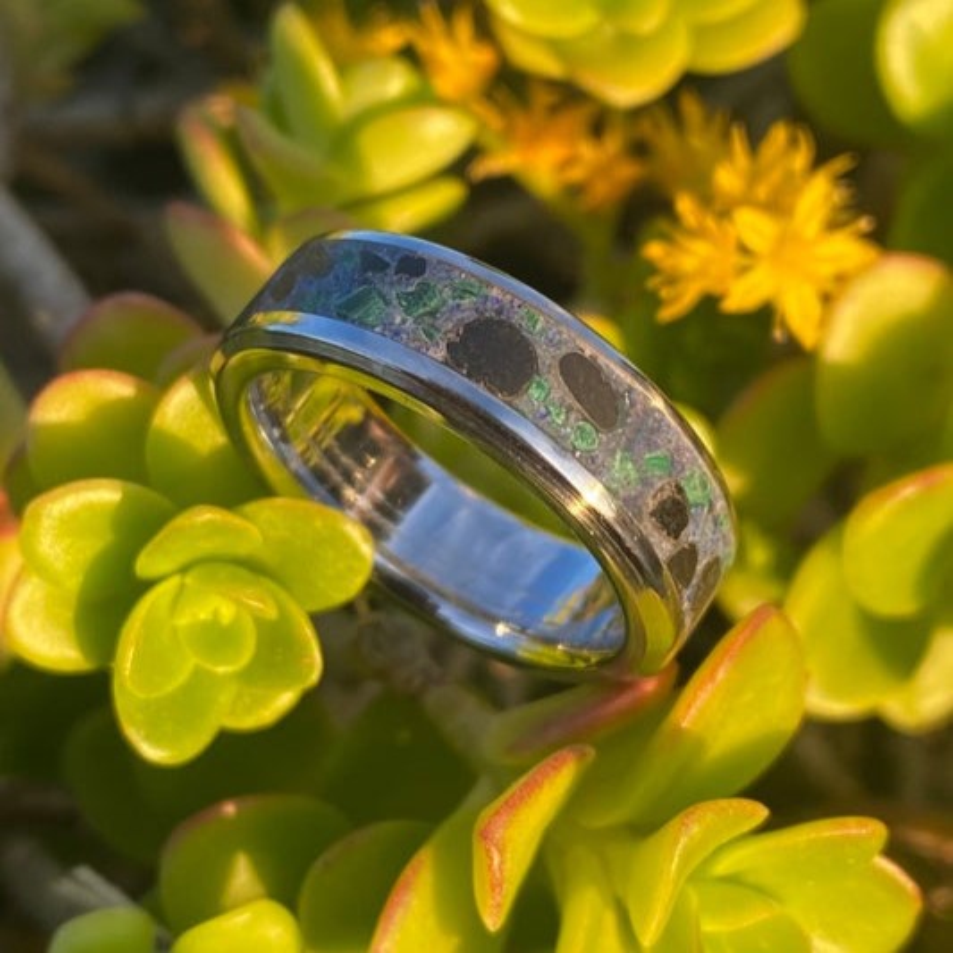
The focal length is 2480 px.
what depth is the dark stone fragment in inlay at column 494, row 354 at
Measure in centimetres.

It's roughly 9.6 cm from the lens.

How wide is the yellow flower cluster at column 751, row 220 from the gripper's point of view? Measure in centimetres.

1.2 cm or so.

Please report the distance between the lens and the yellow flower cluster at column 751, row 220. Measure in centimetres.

11.3 cm or so.

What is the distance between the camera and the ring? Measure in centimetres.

I'd estimate 9.6 cm.

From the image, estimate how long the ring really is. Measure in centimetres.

It's about 2.2 cm long.

